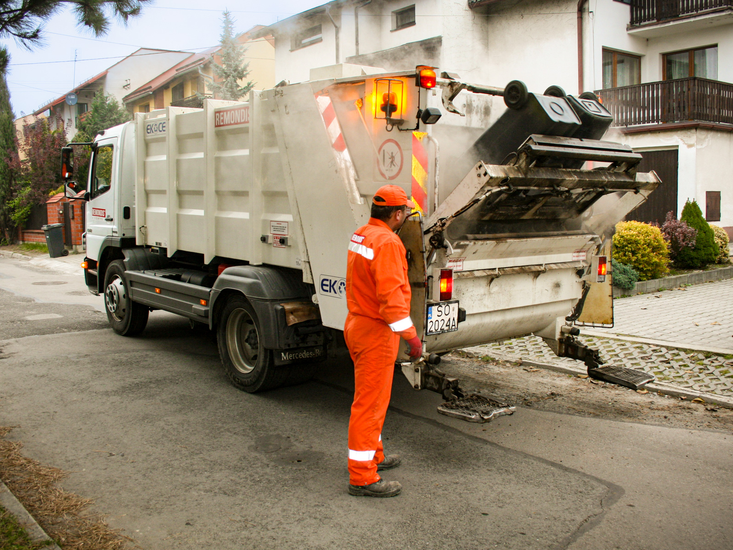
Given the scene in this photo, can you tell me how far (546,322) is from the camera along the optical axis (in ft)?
16.9

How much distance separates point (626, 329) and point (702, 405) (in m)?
2.47

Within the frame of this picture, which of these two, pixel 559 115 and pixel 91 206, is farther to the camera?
pixel 91 206

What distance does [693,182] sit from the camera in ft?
51.2

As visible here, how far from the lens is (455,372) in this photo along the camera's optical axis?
6.05 m

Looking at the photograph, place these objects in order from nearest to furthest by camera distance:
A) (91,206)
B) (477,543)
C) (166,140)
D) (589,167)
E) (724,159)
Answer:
(477,543), (589,167), (166,140), (91,206), (724,159)

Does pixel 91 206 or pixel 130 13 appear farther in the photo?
pixel 91 206

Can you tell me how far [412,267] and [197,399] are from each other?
2.29 m

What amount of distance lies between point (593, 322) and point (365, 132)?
2706mm

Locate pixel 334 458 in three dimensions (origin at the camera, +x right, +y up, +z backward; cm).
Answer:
(-20, -117, -400)

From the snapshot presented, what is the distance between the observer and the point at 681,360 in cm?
616

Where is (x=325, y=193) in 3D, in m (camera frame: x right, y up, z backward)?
(-0.29, 0.58, -4.49)

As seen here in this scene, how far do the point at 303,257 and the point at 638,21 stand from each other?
16.6 meters

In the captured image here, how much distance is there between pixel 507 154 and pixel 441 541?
2.57 meters

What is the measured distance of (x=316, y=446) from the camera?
4186mm

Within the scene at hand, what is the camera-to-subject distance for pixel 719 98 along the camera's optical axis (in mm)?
16450

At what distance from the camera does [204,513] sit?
3.24 m

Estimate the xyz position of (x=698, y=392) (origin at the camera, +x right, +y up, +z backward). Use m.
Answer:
(2.77, -0.98, -5.30)

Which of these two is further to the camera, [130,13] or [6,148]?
[6,148]

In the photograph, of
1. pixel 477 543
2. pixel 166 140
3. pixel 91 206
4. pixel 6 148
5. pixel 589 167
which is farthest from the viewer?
pixel 6 148

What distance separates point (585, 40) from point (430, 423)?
1468 cm

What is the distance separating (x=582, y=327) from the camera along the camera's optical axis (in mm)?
7431

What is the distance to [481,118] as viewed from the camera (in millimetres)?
4670
